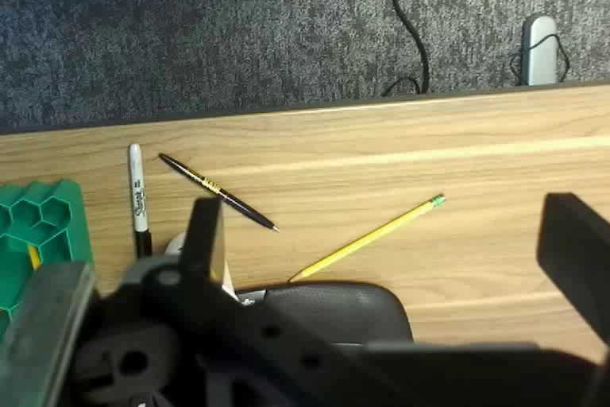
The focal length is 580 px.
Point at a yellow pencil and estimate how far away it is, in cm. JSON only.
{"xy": [436, 201], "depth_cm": 57.2}
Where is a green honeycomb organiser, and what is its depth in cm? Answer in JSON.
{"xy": [9, 217], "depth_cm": 52.7}
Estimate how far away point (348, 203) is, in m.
0.57
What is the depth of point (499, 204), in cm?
58.0
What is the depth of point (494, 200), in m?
0.58
